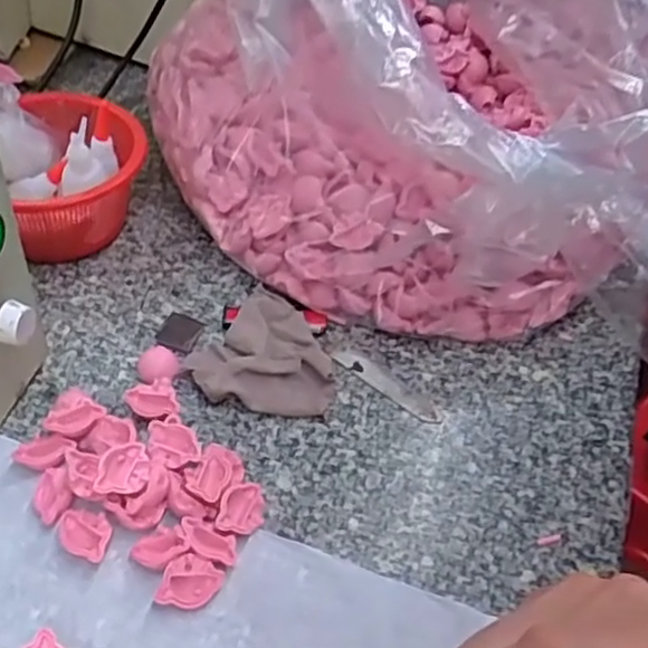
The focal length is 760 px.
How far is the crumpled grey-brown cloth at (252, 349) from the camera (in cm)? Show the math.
Endpoints: (183, 365), (333, 365)
True span ≈ 10.5 cm
Span in the image = 333 - 183 = 150 px
Distance = focal length * true span / span in the image = 760 * 10.5 / 150 = 53.2 cm
